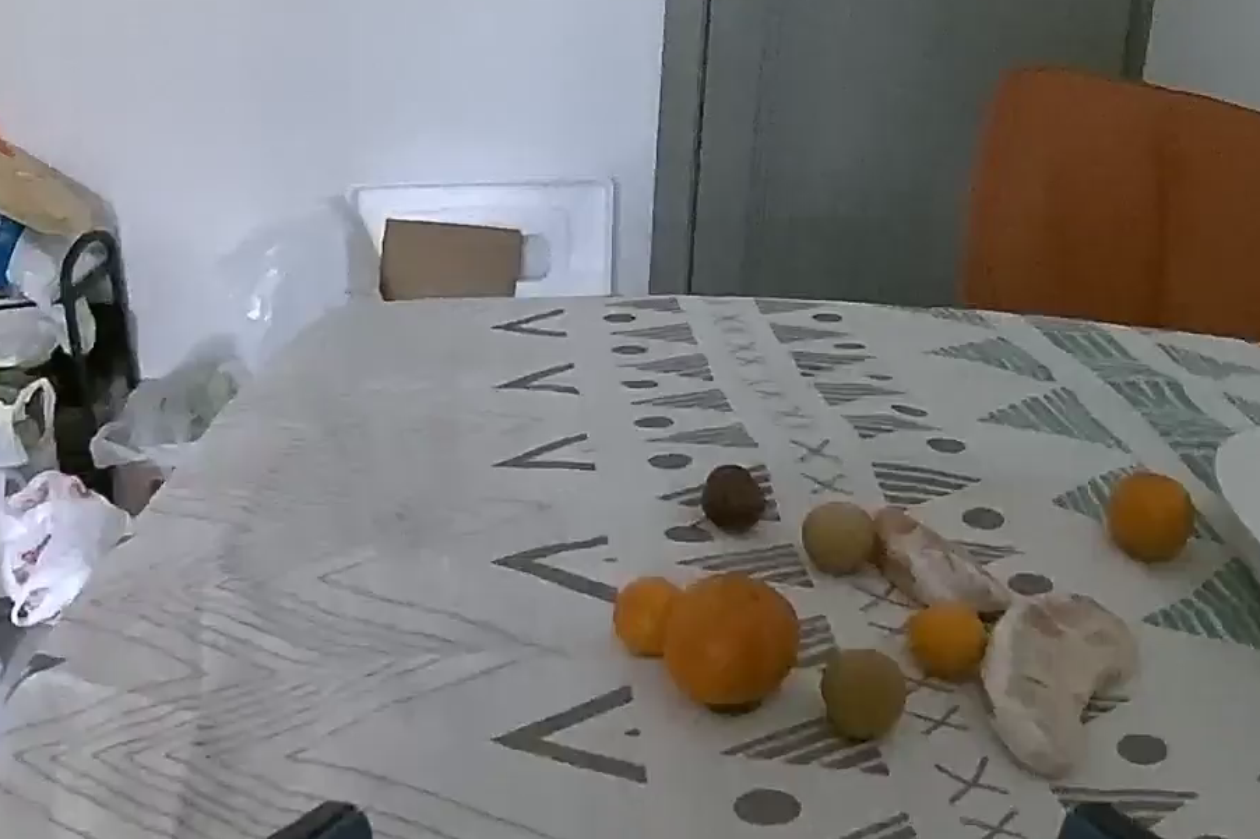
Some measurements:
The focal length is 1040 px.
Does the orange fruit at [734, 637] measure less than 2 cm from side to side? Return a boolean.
false
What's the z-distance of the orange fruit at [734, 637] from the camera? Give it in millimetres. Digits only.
313
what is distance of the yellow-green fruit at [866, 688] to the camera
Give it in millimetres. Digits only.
314
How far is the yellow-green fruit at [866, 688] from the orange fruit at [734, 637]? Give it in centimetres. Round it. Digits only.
4
